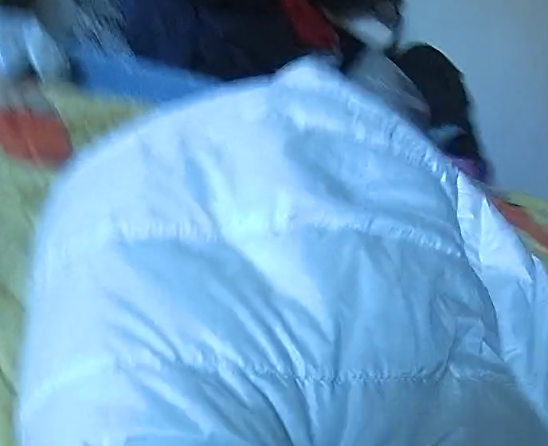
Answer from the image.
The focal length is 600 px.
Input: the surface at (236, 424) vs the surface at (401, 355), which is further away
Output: the surface at (401, 355)
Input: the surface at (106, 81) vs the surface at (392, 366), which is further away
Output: the surface at (106, 81)
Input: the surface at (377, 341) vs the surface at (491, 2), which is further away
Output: the surface at (491, 2)
